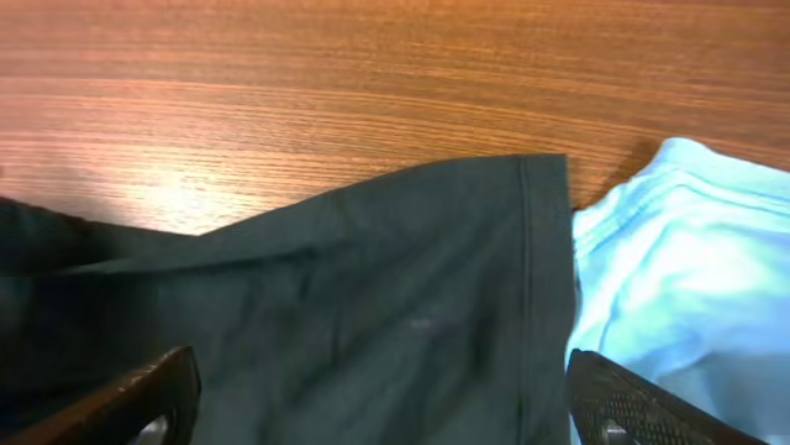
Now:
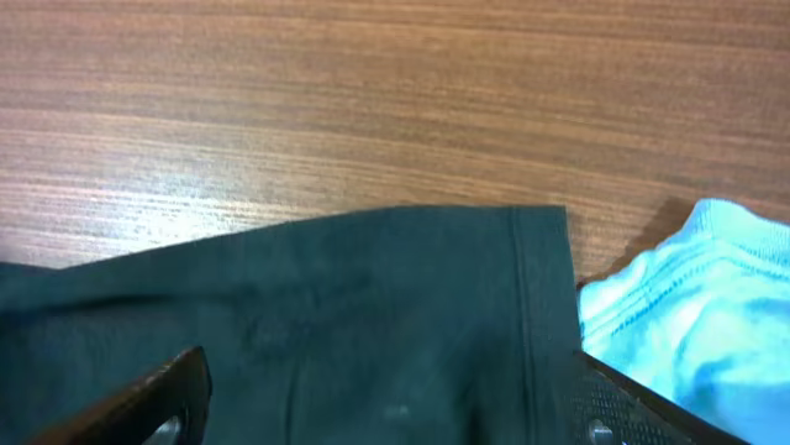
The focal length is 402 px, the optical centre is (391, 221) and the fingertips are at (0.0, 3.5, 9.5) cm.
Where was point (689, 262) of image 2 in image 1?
[653, 190]
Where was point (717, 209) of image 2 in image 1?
[679, 146]
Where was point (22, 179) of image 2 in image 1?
[84, 139]
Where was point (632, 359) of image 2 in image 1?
[605, 270]
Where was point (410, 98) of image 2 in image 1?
[418, 58]
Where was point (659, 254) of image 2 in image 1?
[630, 185]
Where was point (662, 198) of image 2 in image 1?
[635, 139]
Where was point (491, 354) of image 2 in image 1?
[498, 275]
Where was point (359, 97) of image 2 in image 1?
[373, 58]
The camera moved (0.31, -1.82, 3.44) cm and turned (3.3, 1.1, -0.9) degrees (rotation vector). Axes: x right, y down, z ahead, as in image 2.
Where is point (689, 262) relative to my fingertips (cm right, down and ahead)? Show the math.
Same point in image 1: (653, 190)
Lens distortion: small
Without the rotation = (653, 190) rotated by (-3.3, -1.1, 0.9) degrees = (642, 217)
Disparity in x = 642 − 689 = -47 px
Pixels from centre = 642 − 391 = 251 px
Depth = (focal length × move right − pixels from centre × move ahead) ÷ disparity = (402 × 0.31 − 251 × 3.44) ÷ (-47) = (124.62 − 863.44) ÷ (-47) = -738.82 ÷ (-47) = 15.7 cm
Right of the camera ≈ 11.8 cm
Down from the camera ≈ 1.6 cm
Offset = (right, down, depth) − fingertips = (11.8, 1.6, 15.7) − (0.0, 3.5, 9.5) = (11.8, -1.9, 6.2) cm
Would closing now pinch that exact spot? no
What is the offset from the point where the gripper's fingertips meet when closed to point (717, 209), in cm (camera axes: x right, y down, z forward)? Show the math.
Same point in image 1: (679, 146)
Lens distortion: small
Without the rotation = (679, 146) rotated by (-3.3, -1.1, 0.9) degrees = (666, 175)
Disparity in x = 666 − 717 = -51 px
Pixels from centre = 666 − 391 = 275 px
Depth = (focal length × move right − pixels from centre × move ahead) ÷ disparity = (402 × 0.31 − 275 × 3.44) ÷ (-51) = (124.62 − 946) ÷ (-51) = -821.38 ÷ (-51) = 16.1 cm
Right of the camera ≈ 13.3 cm
Down from the camera ≈ -0.5 cm
Offset = (right, down, depth) − fingertips = (13.3, -0.5, 16.1) − (0.0, 3.5, 9.5) = (13.3, -4.0, 6.6) cm
Would closing now pinch that exact spot? no
